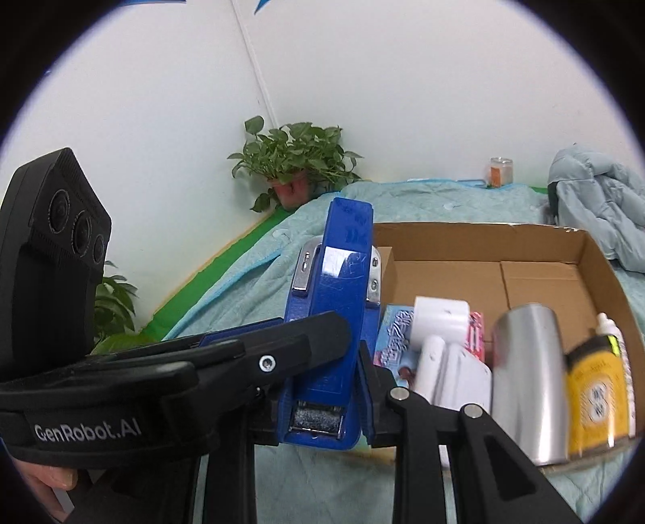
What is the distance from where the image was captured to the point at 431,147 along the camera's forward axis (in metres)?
0.714

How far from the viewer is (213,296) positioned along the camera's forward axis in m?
0.436

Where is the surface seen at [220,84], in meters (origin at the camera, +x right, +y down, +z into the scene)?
(-0.367, -0.644, 0.584)

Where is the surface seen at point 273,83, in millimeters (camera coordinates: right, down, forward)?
(-210, -732, 709)

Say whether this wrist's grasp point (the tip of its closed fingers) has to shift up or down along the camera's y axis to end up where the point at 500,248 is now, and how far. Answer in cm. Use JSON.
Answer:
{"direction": "up", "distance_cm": 8.1}

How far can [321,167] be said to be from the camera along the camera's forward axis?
749 millimetres

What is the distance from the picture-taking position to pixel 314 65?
62.7 centimetres

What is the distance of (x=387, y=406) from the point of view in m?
0.072

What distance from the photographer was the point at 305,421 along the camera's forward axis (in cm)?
9.8

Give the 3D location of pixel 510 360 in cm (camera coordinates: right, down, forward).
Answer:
(16.2, 7.5, 16.4)

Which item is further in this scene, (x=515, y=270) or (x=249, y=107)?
(x=249, y=107)

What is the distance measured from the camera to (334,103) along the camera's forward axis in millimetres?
720

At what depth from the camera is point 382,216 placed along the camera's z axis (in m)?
0.632

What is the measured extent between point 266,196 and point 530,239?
85.7 centimetres

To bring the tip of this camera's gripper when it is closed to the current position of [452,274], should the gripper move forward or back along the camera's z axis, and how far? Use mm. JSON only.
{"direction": "forward", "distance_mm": 237}

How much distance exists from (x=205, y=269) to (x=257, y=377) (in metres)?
0.728

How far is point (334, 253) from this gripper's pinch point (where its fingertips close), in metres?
0.048

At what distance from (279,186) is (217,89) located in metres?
0.432

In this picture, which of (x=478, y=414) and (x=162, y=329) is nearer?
(x=478, y=414)

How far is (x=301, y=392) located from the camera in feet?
0.319

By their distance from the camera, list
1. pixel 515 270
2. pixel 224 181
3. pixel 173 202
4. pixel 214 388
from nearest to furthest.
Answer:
pixel 214 388 < pixel 515 270 < pixel 173 202 < pixel 224 181

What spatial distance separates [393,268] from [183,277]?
599 mm

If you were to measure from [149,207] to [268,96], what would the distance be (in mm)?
620

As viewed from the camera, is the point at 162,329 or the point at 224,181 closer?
the point at 162,329

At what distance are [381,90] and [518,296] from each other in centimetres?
74.7

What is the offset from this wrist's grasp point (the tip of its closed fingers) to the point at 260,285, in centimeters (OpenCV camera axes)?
(-12.9, -1.7, 32.3)

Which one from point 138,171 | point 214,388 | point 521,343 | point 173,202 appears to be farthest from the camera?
point 173,202
